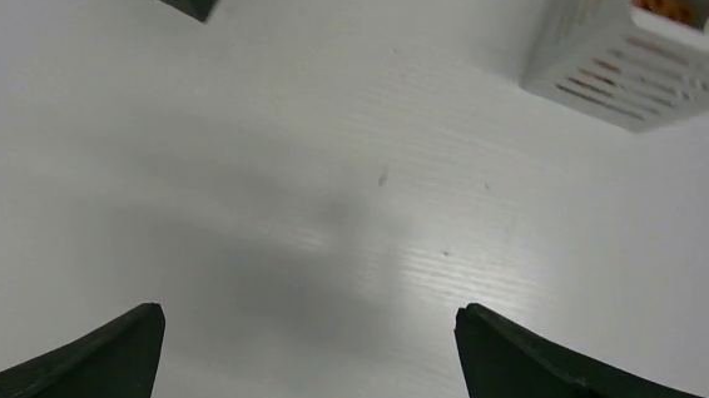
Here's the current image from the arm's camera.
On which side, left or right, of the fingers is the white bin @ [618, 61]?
Right.
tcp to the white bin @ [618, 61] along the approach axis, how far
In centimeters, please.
11.5 cm.
